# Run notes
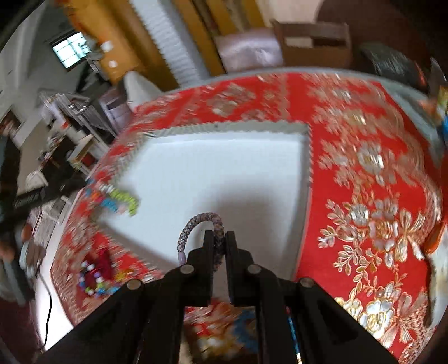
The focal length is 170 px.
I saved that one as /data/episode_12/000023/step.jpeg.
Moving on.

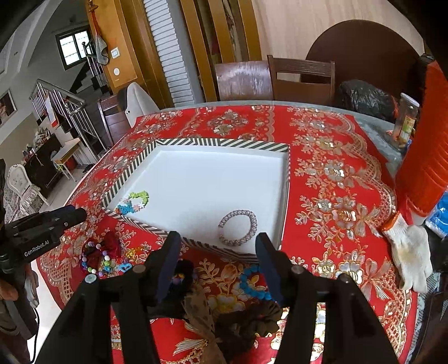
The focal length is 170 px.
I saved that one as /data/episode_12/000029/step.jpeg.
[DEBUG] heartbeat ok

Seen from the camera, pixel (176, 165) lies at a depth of 38.1 centimeters.
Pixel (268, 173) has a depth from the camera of 31.2 centimeters.
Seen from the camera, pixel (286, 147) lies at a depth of 31.0 centimeters.
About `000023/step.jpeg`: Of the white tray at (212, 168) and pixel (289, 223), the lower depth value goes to pixel (289, 223).
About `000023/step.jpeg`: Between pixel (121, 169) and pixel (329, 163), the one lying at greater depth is pixel (121, 169).
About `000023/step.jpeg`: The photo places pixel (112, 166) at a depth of 42.0 centimeters.
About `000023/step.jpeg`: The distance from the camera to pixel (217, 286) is 16.1 centimeters.
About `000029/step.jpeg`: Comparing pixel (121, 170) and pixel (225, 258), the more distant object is pixel (121, 170).
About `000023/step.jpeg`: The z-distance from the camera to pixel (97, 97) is 244.7 centimeters.
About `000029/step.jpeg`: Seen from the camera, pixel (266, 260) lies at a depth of 9.0 centimeters.
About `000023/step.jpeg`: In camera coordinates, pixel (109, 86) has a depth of 259.7 centimeters.
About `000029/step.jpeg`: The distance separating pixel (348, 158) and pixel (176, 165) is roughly 40.1 centimeters.
